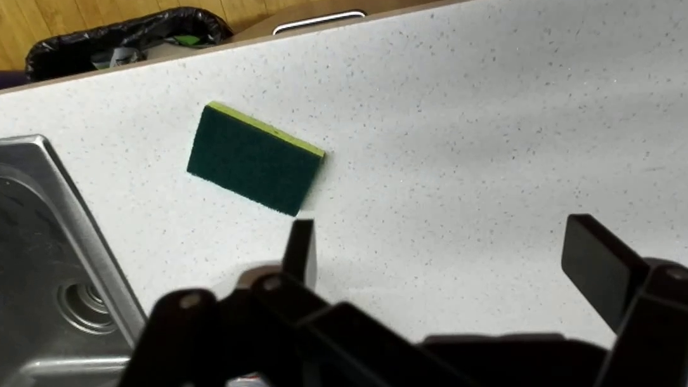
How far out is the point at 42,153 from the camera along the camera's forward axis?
0.461m

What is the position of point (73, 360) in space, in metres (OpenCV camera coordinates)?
(-0.459, 0.283, 0.804)

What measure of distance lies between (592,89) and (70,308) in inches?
32.17

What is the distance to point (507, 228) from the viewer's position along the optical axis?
1.398 feet

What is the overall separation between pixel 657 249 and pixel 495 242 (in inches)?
5.57

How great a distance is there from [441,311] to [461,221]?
11.3cm

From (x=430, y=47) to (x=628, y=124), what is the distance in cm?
16.9

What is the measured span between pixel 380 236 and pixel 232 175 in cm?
15.2

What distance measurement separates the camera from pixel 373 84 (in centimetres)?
37.9

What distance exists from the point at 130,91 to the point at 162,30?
21.56 inches

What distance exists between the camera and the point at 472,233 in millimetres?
434

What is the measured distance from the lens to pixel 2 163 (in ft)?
1.567

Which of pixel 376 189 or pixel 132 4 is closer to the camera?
pixel 376 189

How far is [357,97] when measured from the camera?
1.268ft

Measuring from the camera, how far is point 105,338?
78.8cm

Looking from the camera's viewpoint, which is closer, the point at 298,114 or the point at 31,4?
the point at 298,114

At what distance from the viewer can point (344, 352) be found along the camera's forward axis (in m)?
0.084

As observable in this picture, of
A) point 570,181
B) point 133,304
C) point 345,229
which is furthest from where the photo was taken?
point 133,304

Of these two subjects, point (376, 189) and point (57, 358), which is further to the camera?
point (57, 358)

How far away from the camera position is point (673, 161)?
0.372 m

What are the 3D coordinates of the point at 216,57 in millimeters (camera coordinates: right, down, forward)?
(-107, -114, 388)

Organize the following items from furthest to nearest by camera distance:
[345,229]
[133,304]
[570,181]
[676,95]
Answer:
[133,304] → [345,229] → [570,181] → [676,95]

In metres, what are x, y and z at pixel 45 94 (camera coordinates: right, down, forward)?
(-0.275, -0.091, 0.432)
